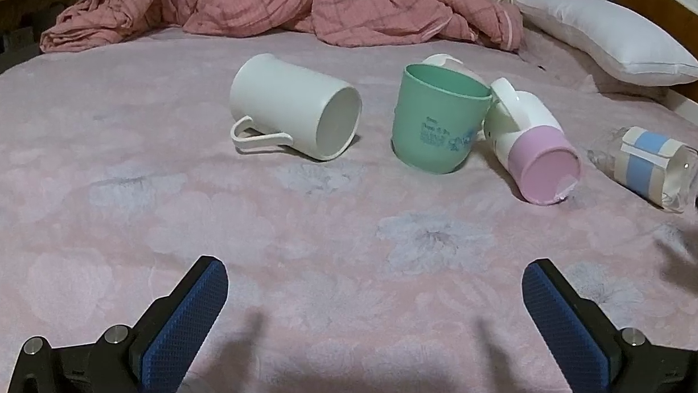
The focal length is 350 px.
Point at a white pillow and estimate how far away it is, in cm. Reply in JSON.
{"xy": [610, 42], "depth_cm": 70.5}
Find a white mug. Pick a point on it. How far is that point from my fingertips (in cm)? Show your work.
Where the fingertips would meet: at (372, 250), depth: about 13.1 cm
White mug: at (296, 107), depth: about 28.7 cm
Forward = object depth - fingertip depth = 28.7 - 13.1 = 15.6 cm
Right of the fingertips: about -6.4 cm
Down from the fingertips: about -7.8 cm
Straight-line distance = sqrt(forward^2 + right^2 + down^2) = sqrt(15.6^2 + (-6.4)^2 + (-7.8)^2) = 18.6 cm
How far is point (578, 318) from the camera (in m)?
0.070
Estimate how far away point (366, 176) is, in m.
0.292
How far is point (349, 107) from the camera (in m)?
0.316
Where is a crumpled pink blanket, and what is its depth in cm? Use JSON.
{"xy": [272, 0], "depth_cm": 83.7}
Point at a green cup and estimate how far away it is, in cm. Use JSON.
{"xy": [440, 118], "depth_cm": 30.1}
